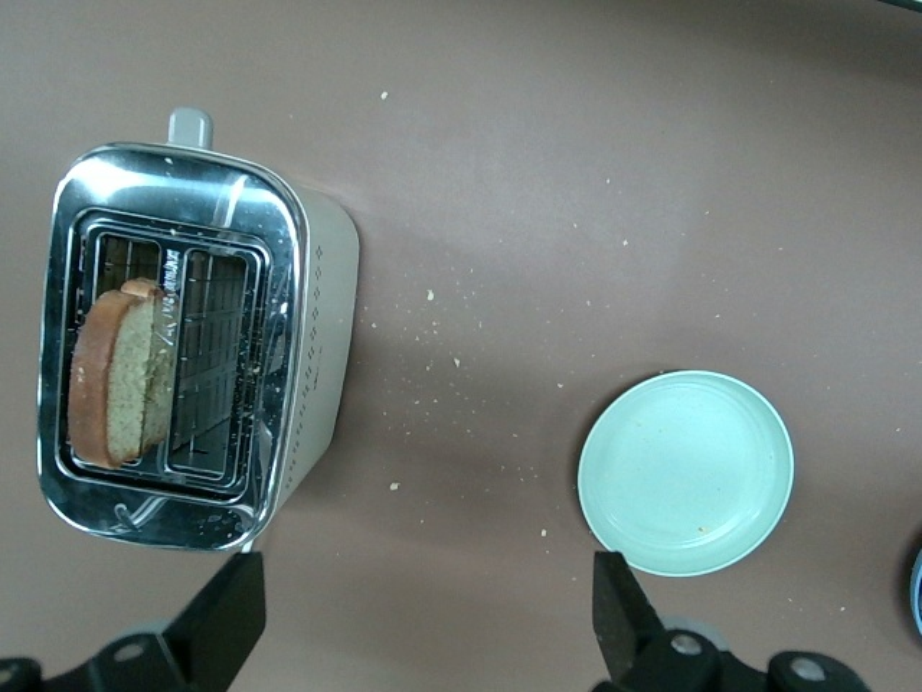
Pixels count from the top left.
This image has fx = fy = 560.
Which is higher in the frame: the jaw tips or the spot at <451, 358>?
The spot at <451, 358>.
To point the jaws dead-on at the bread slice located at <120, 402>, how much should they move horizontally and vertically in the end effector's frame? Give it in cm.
Left: 17.9 cm, up: 2.2 cm.
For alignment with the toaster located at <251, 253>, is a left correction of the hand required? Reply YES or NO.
YES.
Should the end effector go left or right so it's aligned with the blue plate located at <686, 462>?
Right.
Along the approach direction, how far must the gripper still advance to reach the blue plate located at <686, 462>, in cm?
35.6 cm.
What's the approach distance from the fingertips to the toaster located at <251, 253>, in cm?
16.9 cm.
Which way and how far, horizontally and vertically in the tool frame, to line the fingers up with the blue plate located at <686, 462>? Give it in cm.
Right: 21.8 cm, down: 7.3 cm.
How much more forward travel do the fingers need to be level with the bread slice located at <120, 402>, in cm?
14.1 cm.
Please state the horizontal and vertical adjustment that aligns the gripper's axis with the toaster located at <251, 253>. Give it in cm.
Left: 11.5 cm, up: 10.6 cm.
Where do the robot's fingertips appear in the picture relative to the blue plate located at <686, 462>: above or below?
Below.
